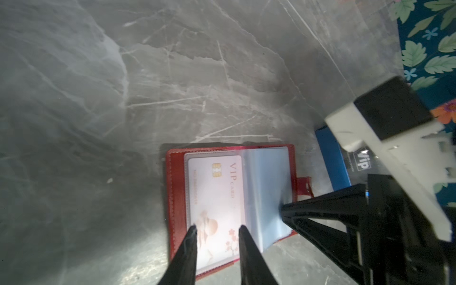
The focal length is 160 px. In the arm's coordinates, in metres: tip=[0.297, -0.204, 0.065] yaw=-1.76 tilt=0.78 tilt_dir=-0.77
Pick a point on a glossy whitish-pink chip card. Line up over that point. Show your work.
Glossy whitish-pink chip card: pixel (214, 192)
Spot straight below the gripper: (195, 213)
Error right in the image: about 0.018 m
Error up in the image: about 0.015 m
Image right, in the arm's axes = (cos(yaw), sin(yaw)) = (cos(-1.76), sin(-1.76)) = (-0.188, -0.982)
Image up, in the arm's axes = (-sin(yaw), cos(yaw)) = (0.982, -0.188)
Move = error right * image right + error up * image up = 0.018 * (-0.188, -0.982) + 0.015 * (0.982, -0.188) = (0.011, -0.020) m
Target = tip + move = (0.297, -0.204) + (0.011, -0.020) = (0.308, -0.224) m
Length of the move = sqrt(0.011^2 + (-0.020)^2) = 0.023 m
Lined up before moving (within 0.02 m)? 0.023 >= 0.02, so no
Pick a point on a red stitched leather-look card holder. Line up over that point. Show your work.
Red stitched leather-look card holder: pixel (176, 197)
Spot straight below the gripper: (195, 213)
Error right in the image: about -0.017 m
Error up in the image: about 0.014 m
Image right, in the arm's axes = (cos(yaw), sin(yaw)) = (cos(-1.76), sin(-1.76)) = (-0.188, -0.982)
Image up, in the arm's axes = (-sin(yaw), cos(yaw)) = (0.982, -0.188)
Move = error right * image right + error up * image up = -0.017 * (-0.188, -0.982) + 0.014 * (0.982, -0.188) = (0.017, 0.014) m
Target = tip + move = (0.297, -0.204) + (0.017, 0.014) = (0.314, -0.190) m
Length of the move = sqrt(0.017^2 + 0.014^2) = 0.022 m
Lined up before moving (within 0.02 m)? 0.022 >= 0.02, so no
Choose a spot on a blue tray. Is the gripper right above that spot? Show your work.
Blue tray: pixel (331, 158)
Spot straight below the gripper: (195, 213)
Error right in the image: about 0.202 m
Error up in the image: about 0.049 m
Image right, in the arm's axes = (cos(yaw), sin(yaw)) = (cos(-1.76), sin(-1.76)) = (-0.188, -0.982)
Image up, in the arm's axes = (-sin(yaw), cos(yaw)) = (0.982, -0.188)
Move = error right * image right + error up * image up = 0.202 * (-0.188, -0.982) + 0.049 * (0.982, -0.188) = (0.010, -0.208) m
Target = tip + move = (0.297, -0.204) + (0.010, -0.208) = (0.307, -0.412) m
Length of the move = sqrt(0.010^2 + (-0.208)^2) = 0.208 m
Lined up (within 0.02 m)? 0.208 >= 0.02, so no
